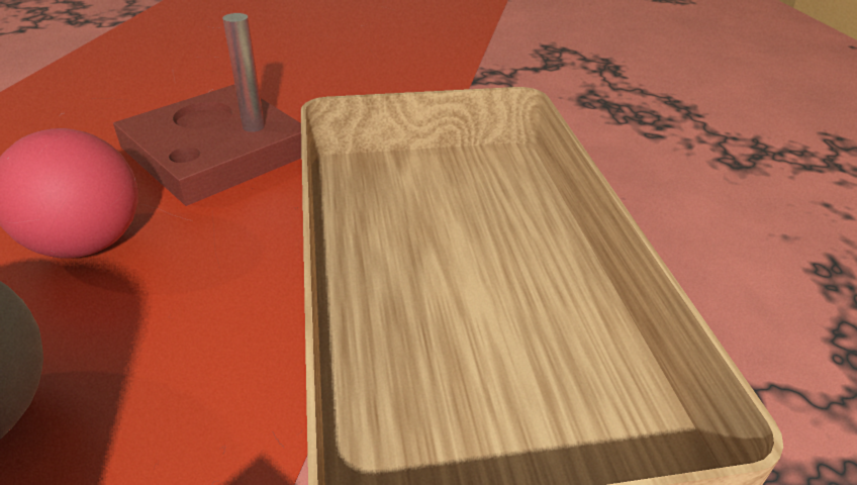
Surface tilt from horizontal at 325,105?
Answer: 90 degrees
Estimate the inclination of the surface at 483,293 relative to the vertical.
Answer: 90 degrees
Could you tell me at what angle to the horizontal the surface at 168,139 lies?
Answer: 0 degrees
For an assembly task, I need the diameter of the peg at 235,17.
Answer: 0.012 m
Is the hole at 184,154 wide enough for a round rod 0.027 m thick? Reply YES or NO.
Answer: NO
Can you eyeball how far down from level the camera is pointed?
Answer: 39 degrees
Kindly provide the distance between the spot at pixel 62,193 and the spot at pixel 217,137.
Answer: 0.104 m
